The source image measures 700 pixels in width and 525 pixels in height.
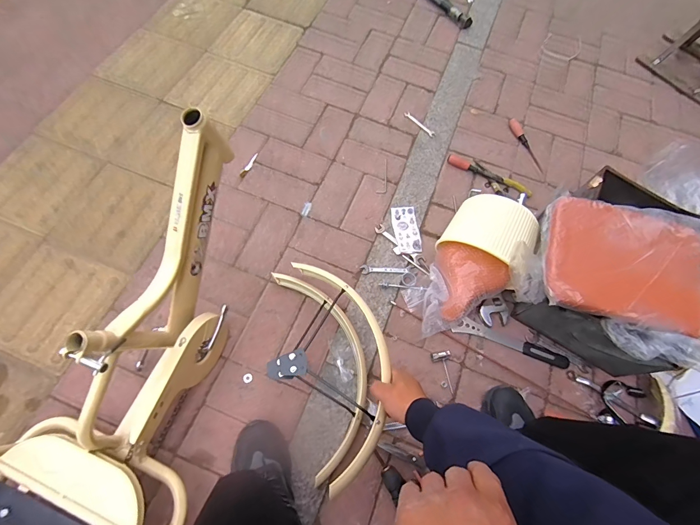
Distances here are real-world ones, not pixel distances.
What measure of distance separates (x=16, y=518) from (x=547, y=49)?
176.8 centimetres

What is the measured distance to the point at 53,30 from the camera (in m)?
1.01

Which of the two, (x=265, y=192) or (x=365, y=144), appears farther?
(x=365, y=144)

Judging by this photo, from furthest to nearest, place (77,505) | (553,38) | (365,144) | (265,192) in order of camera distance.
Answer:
1. (553,38)
2. (365,144)
3. (265,192)
4. (77,505)

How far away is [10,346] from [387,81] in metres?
1.19

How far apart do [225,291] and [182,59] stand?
0.74 meters

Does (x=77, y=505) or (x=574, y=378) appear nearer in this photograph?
(x=77, y=505)

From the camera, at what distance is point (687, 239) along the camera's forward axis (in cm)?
69.6

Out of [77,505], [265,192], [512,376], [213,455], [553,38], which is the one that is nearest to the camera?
[77,505]

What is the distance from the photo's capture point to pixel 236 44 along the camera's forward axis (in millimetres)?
1081

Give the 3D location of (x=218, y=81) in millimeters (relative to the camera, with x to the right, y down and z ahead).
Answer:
(-391, -539, 1020)

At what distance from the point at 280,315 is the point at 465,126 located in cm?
79.6

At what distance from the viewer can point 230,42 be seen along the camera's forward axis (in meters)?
1.08

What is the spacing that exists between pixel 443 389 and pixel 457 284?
235 mm

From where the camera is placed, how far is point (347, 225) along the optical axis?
2.960 feet

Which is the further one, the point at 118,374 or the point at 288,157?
the point at 288,157

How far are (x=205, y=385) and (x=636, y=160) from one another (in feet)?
4.49

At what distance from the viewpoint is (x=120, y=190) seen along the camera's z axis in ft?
2.83

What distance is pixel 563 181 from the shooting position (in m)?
1.00

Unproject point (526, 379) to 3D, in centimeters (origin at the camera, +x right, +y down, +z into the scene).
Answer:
(40.5, 26.8, 78.6)

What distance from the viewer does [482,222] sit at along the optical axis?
0.80m

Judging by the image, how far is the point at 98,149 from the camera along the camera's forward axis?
2.956 ft

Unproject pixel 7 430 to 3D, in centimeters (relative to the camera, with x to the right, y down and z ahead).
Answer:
(-66.4, 32.5, 66.5)
